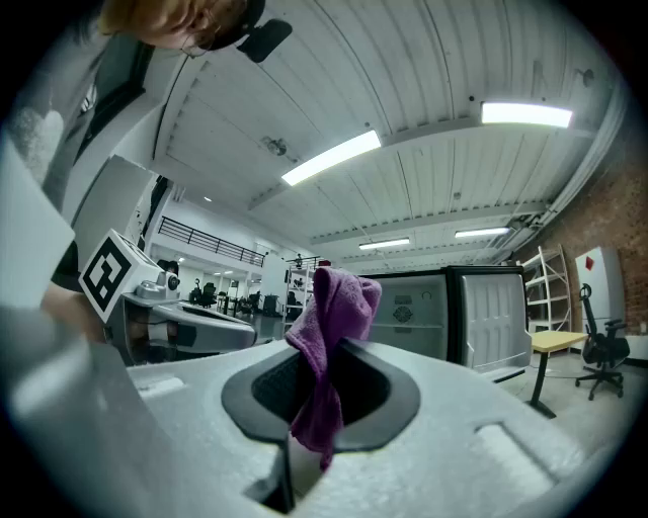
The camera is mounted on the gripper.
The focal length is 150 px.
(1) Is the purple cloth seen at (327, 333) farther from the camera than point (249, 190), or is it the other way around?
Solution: point (249, 190)
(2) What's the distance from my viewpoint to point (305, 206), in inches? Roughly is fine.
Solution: 109
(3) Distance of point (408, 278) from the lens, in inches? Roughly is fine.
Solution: 22
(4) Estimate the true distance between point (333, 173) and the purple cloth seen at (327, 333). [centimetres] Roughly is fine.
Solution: 226
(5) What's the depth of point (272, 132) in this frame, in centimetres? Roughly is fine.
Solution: 141
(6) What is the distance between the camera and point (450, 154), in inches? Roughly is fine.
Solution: 53
